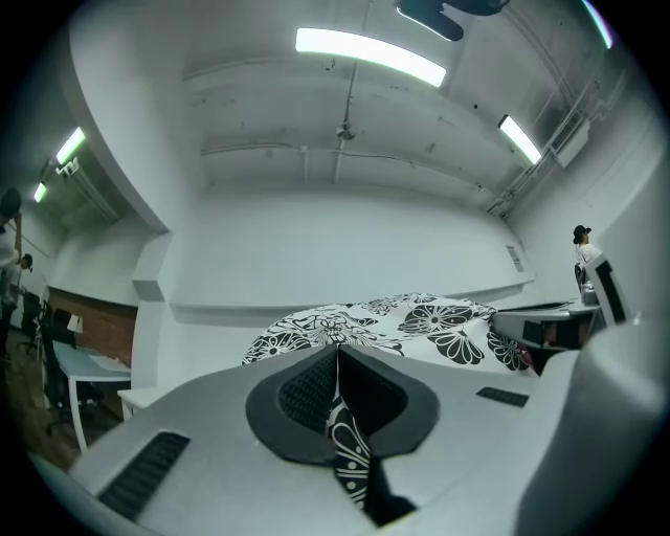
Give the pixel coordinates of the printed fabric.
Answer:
(344, 461)

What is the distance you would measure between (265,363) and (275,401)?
31 mm

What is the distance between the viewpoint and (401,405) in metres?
0.050

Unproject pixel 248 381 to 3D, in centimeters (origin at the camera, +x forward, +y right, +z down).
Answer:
(5.8, -4.0, 5.2)

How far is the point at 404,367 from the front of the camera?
70 mm

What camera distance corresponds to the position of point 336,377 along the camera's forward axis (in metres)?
0.095

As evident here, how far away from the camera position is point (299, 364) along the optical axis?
0.076 meters

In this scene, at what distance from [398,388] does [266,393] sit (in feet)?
0.182

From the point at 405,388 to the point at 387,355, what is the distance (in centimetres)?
3.2

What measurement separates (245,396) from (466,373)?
10.0 centimetres

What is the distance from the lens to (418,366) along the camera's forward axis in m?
0.069

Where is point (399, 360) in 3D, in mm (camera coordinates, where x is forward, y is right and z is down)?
(78, 36, 52)

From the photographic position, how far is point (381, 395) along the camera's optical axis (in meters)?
0.063

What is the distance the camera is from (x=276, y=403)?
47 mm

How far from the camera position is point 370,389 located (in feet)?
0.233
